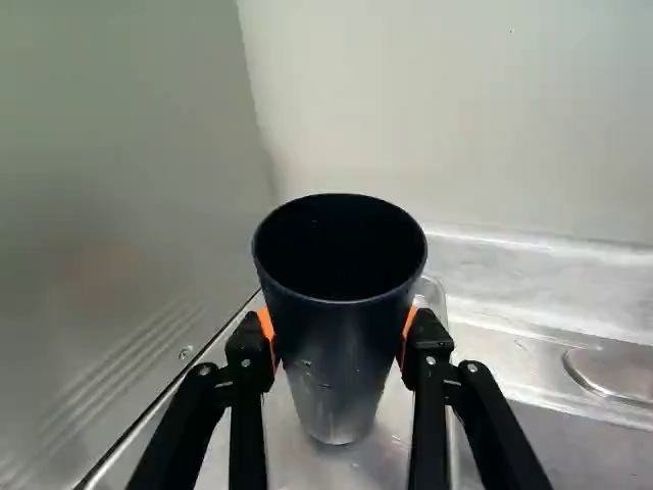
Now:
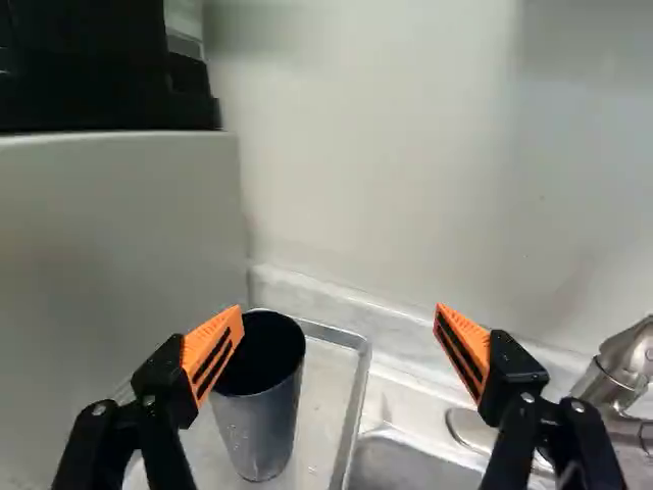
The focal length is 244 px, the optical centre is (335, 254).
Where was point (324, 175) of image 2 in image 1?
[359, 61]
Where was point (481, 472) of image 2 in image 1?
[627, 424]
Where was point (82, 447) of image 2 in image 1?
on the gripper
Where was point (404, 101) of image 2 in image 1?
out of view
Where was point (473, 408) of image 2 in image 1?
[596, 348]
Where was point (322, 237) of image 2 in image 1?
[364, 156]
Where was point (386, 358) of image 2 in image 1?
[460, 301]
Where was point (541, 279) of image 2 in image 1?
out of view
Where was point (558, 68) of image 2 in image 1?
out of view
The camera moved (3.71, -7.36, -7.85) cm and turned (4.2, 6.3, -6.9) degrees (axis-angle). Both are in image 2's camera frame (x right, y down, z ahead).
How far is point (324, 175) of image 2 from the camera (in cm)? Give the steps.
Match in image 1: (359, 61)
Lens distortion: small
With the camera's turn undone = (359, 61) rotated by (-4.2, -6.3, 6.9) degrees = (352, 92)
Shift in y = 92 - 175 = -83 px
Pixels from centre = 92 - 254 = -162 px
Depth = (focal length * move down - pixels from centre * move ahead) / shift = (244 * (-7.36) - (-162) * (-7.85)) / (-83) = (-1795.84 - 1271.7) / (-83) = -3067.54 / (-83) = 37.0 cm
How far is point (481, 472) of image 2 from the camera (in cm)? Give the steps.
Match in image 1: (627, 424)
Lens distortion: too large to triangulate
Depth: about 29.5 cm
